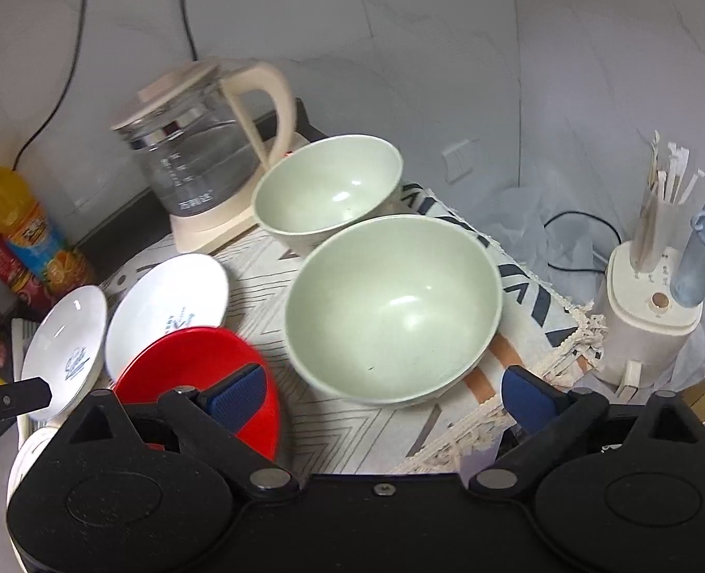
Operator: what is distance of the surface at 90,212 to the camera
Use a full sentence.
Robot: Relative to the camera, the surface at 90,212 sits at a depth of 50.3 centimeters.
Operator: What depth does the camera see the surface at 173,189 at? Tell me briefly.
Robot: The surface at 173,189 is at a depth of 38.9 centimeters.
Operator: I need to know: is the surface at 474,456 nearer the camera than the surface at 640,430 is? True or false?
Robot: False.
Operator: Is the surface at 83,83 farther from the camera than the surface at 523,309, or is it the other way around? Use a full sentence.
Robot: Between the surface at 83,83 and the surface at 523,309, the one lying at greater depth is the surface at 83,83.
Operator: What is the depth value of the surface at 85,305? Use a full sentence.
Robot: The range from the camera to the surface at 85,305 is 43.7 centimeters.
